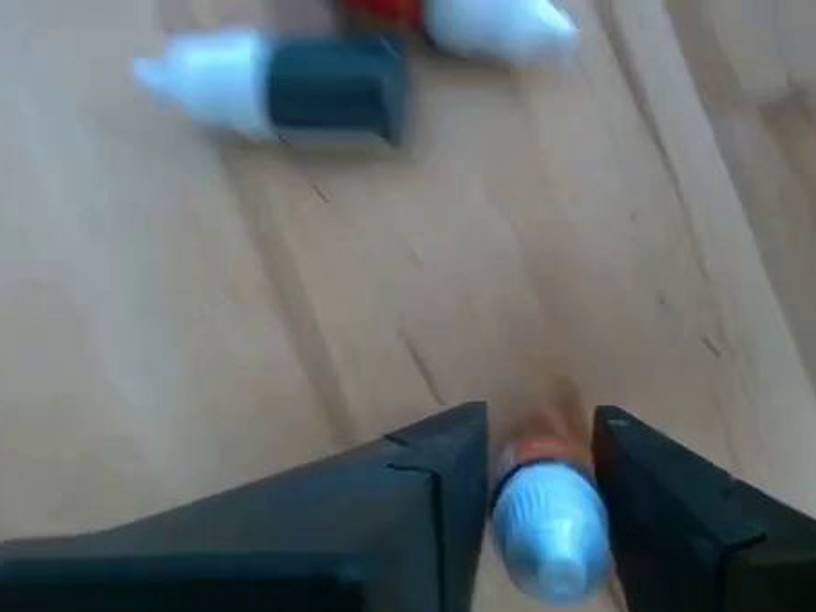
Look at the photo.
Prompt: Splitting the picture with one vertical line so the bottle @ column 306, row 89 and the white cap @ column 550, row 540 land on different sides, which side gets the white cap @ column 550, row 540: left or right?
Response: right

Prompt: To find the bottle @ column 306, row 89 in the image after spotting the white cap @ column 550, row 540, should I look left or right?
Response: left

